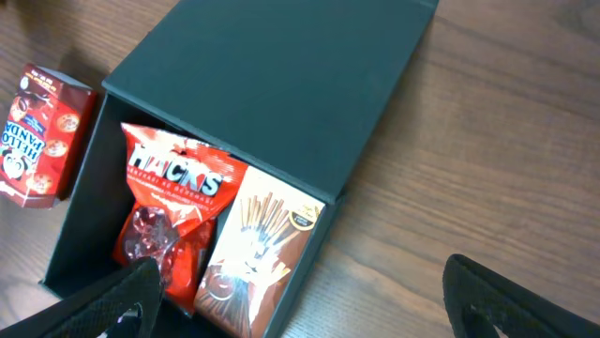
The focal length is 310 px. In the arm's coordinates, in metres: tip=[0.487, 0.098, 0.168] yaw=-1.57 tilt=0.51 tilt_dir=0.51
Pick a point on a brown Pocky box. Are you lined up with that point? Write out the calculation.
Brown Pocky box: at (276, 212)
Going straight down, the gripper lands at: (351, 209)
Gap right in the image ~ -0.059 m
Gap up in the image ~ -0.001 m
Image right, in the arm's axes = (cos(yaw), sin(yaw)) = (cos(-1.57), sin(-1.57)) = (0.001, -1.000)
Image up, in the arm's axes = (-sin(yaw), cos(yaw)) = (1.000, 0.001)
Move = gap right * image right + gap up * image up = -0.059 * (0.001, -1.000) + (-0.001) * (1.000, 0.001) = (-0.001, 0.059) m
Target = tip + move = (0.487, 0.098) + (-0.001, 0.059) = (0.486, 0.157) m
Distance to move = sqrt((-0.001)**2 + 0.059**2) = 0.059 m
Lined up (within 0.02 m)? 0.059 >= 0.02, so no
